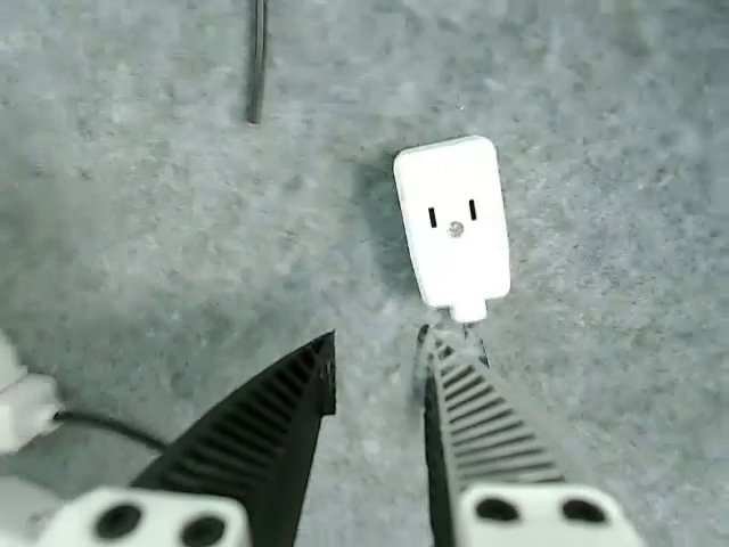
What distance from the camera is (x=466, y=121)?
161 mm

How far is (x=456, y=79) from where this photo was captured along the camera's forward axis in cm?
15.8

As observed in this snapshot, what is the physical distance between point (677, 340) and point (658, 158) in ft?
0.205

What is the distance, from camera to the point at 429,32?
155mm

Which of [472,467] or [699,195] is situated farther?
[699,195]

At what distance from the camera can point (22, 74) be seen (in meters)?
0.175

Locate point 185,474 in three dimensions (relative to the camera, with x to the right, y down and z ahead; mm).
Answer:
(-29, 33, 85)

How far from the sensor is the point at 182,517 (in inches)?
2.78

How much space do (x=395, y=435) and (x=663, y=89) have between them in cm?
14.7

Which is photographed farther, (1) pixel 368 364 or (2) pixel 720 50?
(1) pixel 368 364

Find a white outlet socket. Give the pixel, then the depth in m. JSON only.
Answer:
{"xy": [452, 223], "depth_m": 0.153}

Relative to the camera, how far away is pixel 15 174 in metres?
0.186

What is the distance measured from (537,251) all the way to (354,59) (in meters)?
0.085

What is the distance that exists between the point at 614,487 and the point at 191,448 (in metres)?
0.172

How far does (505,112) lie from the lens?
15.9cm

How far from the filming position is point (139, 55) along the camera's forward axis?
168 millimetres

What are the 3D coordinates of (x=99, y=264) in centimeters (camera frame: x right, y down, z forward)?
(-9.8, -0.4, 19.2)

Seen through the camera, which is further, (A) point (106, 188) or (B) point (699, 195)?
(A) point (106, 188)
